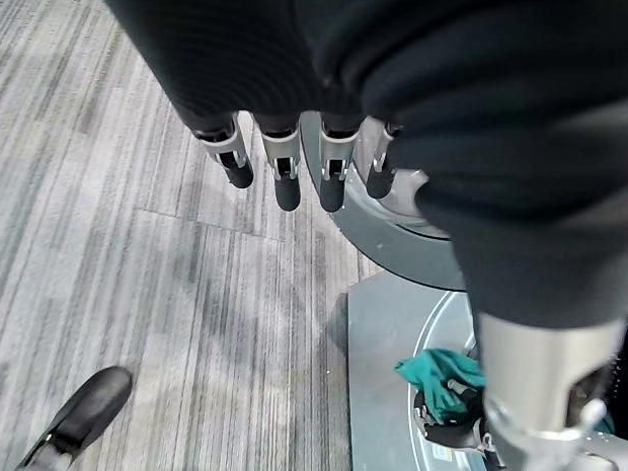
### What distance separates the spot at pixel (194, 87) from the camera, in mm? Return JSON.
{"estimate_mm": 65}

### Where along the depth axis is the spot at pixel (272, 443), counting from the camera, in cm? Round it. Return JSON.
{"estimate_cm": 52}

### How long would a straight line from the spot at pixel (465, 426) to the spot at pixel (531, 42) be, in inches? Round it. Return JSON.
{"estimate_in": 17}

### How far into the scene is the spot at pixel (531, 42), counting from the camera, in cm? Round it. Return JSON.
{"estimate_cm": 4}

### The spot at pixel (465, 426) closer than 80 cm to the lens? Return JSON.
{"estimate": true}

